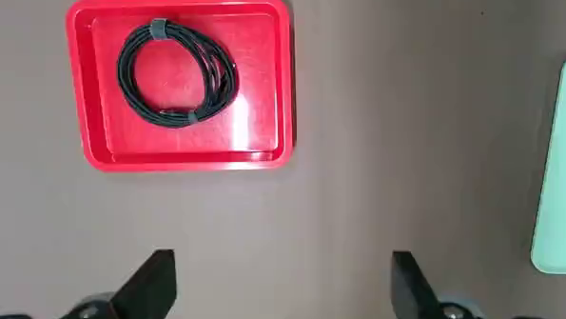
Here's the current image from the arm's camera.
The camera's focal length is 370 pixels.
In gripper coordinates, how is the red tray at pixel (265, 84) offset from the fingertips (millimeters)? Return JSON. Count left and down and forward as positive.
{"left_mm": 62, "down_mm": -78, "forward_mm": 436}
